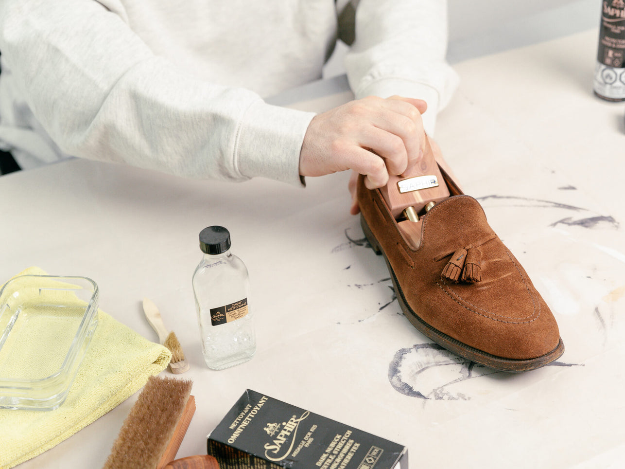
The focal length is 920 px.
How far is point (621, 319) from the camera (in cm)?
86.9
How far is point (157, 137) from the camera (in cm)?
96.6
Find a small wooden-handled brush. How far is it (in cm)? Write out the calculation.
Location: (165, 337)
Edges: (144, 298), (184, 371)
Apparent size = sqrt((184 - 144)^2 + (371 - 298)^2) = 83 px
Physical size: about 7.7 cm
Depth = focal length * physical size / apparent size = 920 * 7.7 / 83 = 85.3 cm
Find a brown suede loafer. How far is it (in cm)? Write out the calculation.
Location: (462, 283)
Edges: (359, 182), (546, 364)
Apparent size = sqrt((546 - 359)^2 + (364 - 182)^2) = 261 px
Physical size: about 24.1 cm
Depth = focal length * physical size / apparent size = 920 * 24.1 / 261 = 85.0 cm
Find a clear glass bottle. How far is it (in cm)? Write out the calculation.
Location: (222, 301)
Edges: (214, 225), (229, 366)
Apparent size = sqrt((229 - 214)^2 + (366 - 225)^2) = 142 px
Physical size: about 12.9 cm
Depth = focal length * physical size / apparent size = 920 * 12.9 / 142 = 83.6 cm
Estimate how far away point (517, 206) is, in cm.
100.8
